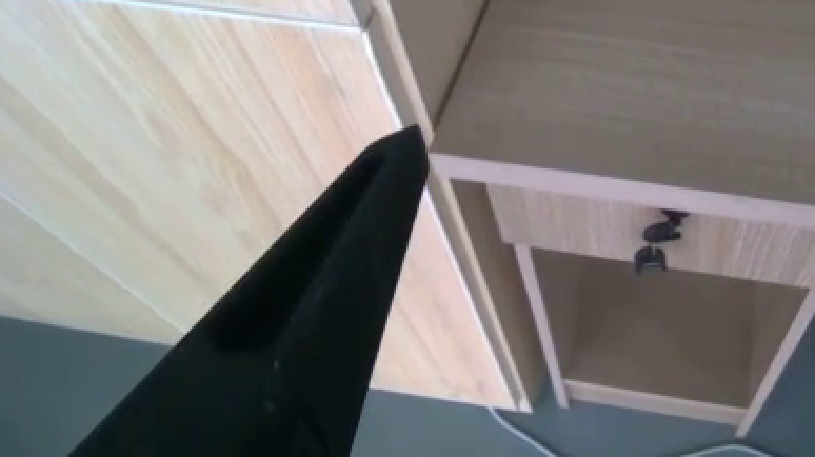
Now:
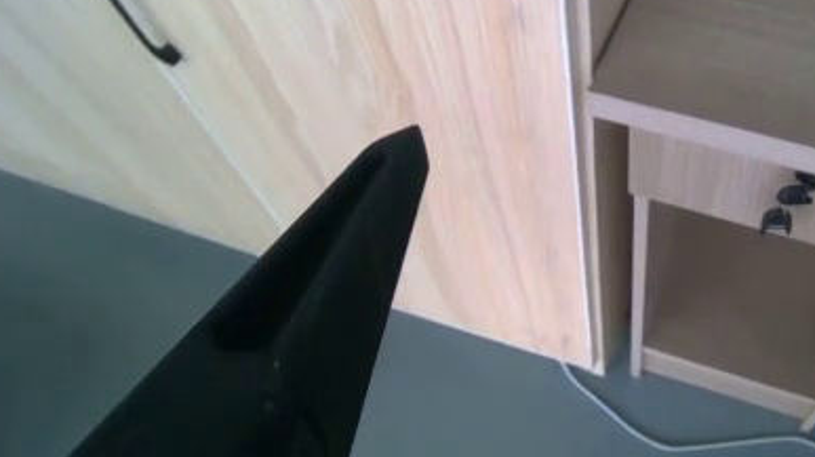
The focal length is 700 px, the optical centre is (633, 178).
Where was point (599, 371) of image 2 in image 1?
[525, 409]
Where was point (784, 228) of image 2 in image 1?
[658, 264]
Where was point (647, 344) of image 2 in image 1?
[568, 377]
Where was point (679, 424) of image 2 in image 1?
[613, 451]
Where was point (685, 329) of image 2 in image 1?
[605, 357]
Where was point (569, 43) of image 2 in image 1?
[397, 105]
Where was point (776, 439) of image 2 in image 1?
[711, 450]
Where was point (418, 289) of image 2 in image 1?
hidden
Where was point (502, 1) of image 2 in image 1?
[312, 71]
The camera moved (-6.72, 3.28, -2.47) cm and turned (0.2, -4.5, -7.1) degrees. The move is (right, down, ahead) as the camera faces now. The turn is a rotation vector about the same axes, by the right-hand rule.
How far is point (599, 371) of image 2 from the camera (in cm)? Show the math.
In image 1: (525, 409)
Lens distortion: small
Corrected for the turn = (525, 409) rotated by (-0.2, 4.5, 7.1) degrees = (553, 398)
Disparity in x = 553 - 599 = -46 px
Pixels from centre = 553 - 633 = -80 px
Depth = (focal length · move right - pixels from centre · move ahead) / disparity = (700 · (-6.72) - (-80) · (-2.47)) / (-46) = (-4704 - 197.6) / (-46) = -4901.6 / (-46) = 106.6 cm
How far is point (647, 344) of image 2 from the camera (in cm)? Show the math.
In image 1: (568, 377)
Lens distortion: small
Corrected for the turn = (568, 377) rotated by (-0.2, 4.5, 7.1) degrees = (599, 372)
Disparity in x = 599 - 647 = -48 px
Pixels from centre = 599 - 633 = -34 px
Depth = (focal length · move right - pixels from centre · move ahead) / disparity = (700 · (-6.72) - (-34) · (-2.47)) / (-48) = (-4704 - 83.98) / (-48) = -4787.98 / (-48) = 99.7 cm
